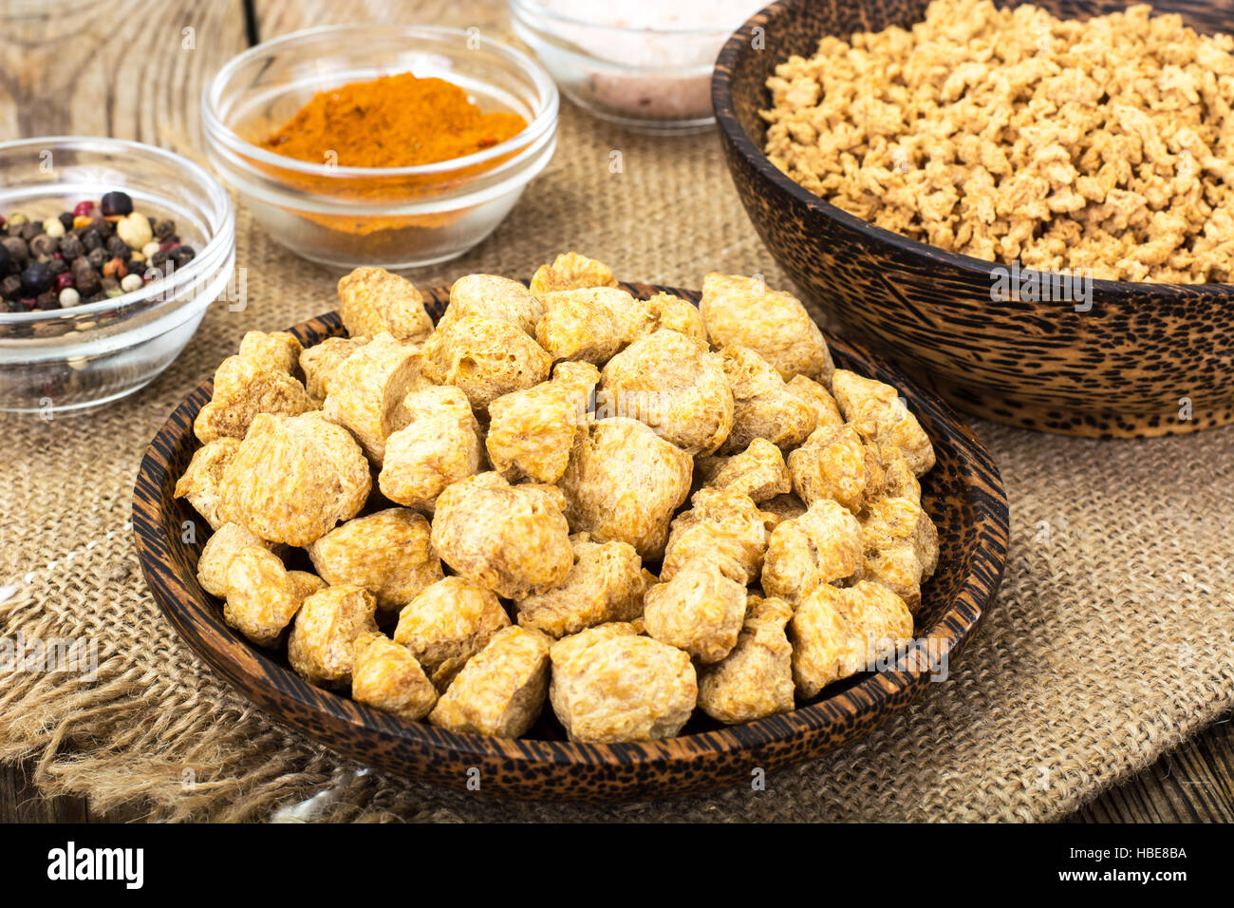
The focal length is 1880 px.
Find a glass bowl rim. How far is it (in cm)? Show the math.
Location: (374, 173)
Opposite edges: (201, 106), (556, 99)
Apparent size = √((556 − 201)² + (106 − 99)²) = 355 px
Physical size ≈ 9.8 cm
Distance from the camera = focal length × physical size / apparent size = 1880 × 9.8 / 355 = 51.9 cm
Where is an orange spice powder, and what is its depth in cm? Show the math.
Location: (390, 125)
Opposite edges: (262, 144), (523, 120)
Apparent size = √((523 − 262)² + (144 − 120)²) = 262 px
Physical size ≈ 7.3 cm
Distance from the camera = focal length × physical size / apparent size = 1880 × 7.3 / 262 = 52.4 cm
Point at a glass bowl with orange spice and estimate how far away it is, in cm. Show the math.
Location: (381, 139)
Opposite edges: (208, 141), (555, 136)
Apparent size = √((555 − 208)² + (141 − 136)²) = 347 px
Physical size ≈ 9.7 cm
Distance from the camera = focal length × physical size / apparent size = 1880 × 9.7 / 347 = 52.6 cm
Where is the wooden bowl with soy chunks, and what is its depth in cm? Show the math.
Location: (571, 531)
Opposite edges: (134, 513), (1003, 550)
Apparent size = √((1003 − 134)² + (550 − 513)²) = 870 px
Physical size ≈ 17.5 cm
Distance from the camera = focal length × physical size / apparent size = 1880 × 17.5 / 870 = 37.8 cm
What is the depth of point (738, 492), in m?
0.386
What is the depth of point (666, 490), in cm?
38.1
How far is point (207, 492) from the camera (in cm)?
39.4
